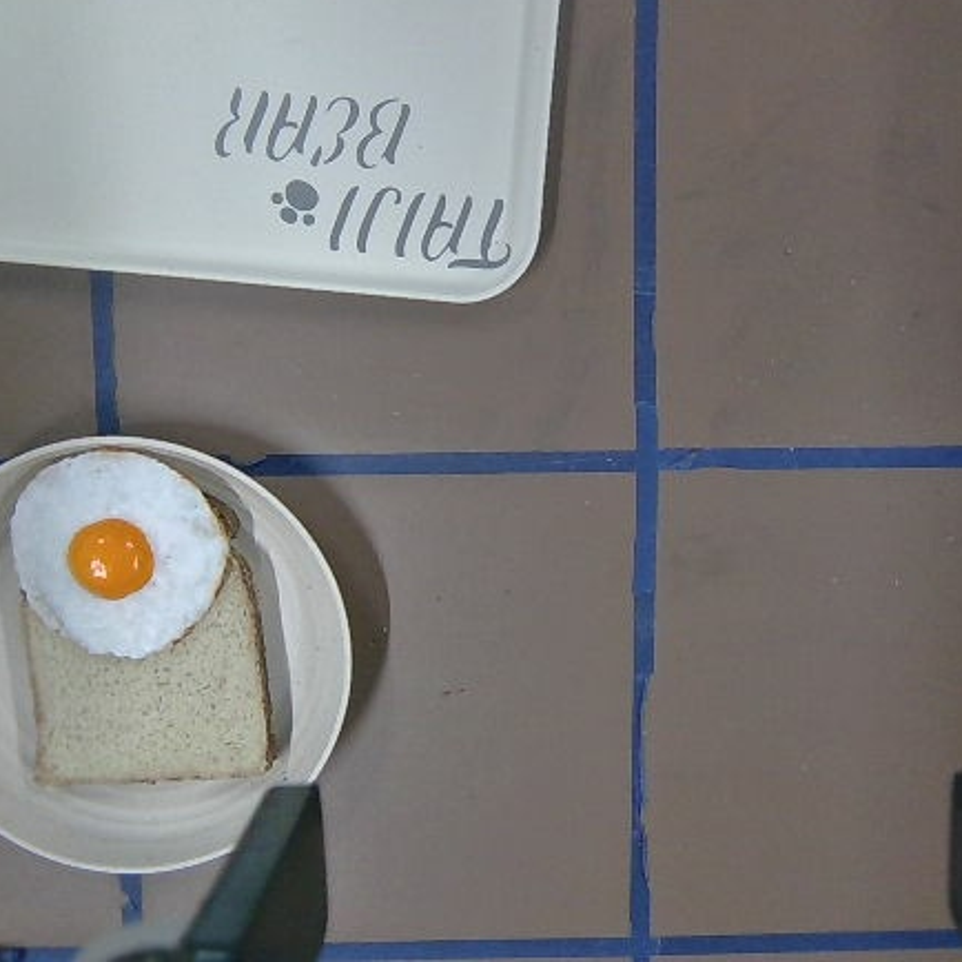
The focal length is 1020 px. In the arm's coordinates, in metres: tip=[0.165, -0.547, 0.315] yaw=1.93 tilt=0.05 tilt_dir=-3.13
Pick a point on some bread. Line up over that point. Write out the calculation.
Bread: pixel (178, 712)
Spot straight below the gripper: (572, 521)
Gap right in the image ~ -0.180 m
Gap up in the image ~ -0.081 m
Image right, in the arm's axes = (cos(yaw), sin(yaw)) = (cos(1.93), sin(1.93)) = (-0.352, 0.936)
Image up, in the arm's axes = (-sin(yaw), cos(yaw)) = (-0.936, -0.352)
Move = gap right * image right + gap up * image up = -0.180 * (-0.352, 0.936) + (-0.081) * (-0.936, -0.352) = (0.139, -0.140) m
New position = tip + move = (0.165, -0.547) + (0.139, -0.140) = (0.304, -0.687) m
Distance to move = sqrt(0.139**2 + (-0.140)**2) = 0.197 m
Already lined up (within 0.02 m)? 0.197 >= 0.02, so no
